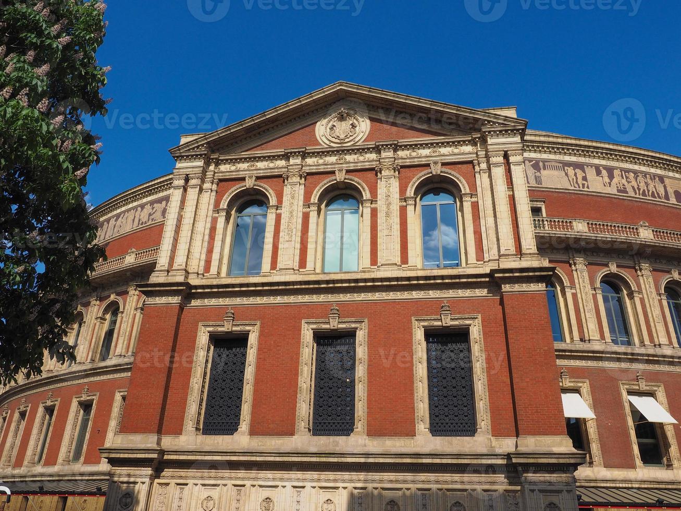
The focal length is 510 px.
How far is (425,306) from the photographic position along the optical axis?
54.3ft

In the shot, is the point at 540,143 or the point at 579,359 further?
the point at 540,143

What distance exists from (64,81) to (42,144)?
10.5 feet

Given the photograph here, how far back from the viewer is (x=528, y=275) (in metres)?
15.9

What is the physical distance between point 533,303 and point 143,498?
13060mm

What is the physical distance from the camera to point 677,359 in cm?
2225

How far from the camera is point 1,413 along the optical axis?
1313 inches

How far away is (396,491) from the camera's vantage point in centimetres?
1416

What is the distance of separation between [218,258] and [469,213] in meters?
9.33

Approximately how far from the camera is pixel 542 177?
26.8 m

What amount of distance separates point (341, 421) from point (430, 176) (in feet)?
30.3

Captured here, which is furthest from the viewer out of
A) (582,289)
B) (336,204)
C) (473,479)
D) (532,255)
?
(582,289)

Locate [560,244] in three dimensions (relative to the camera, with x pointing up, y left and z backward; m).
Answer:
(0.53, -10.51, -24.22)

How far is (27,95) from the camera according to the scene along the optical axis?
11.0 m

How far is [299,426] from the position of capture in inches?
609

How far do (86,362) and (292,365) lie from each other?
16951 mm

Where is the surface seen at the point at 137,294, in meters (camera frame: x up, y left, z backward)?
(-2.17, 11.22, -28.05)

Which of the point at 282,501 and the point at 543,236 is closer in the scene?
the point at 282,501

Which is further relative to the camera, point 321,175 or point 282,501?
point 321,175

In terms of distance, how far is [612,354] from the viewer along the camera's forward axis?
22.0m

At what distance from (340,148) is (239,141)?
439 cm

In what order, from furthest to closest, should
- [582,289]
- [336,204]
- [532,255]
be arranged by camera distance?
[582,289]
[336,204]
[532,255]

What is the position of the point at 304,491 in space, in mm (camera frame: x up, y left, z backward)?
(-6796, 1049, -14609)
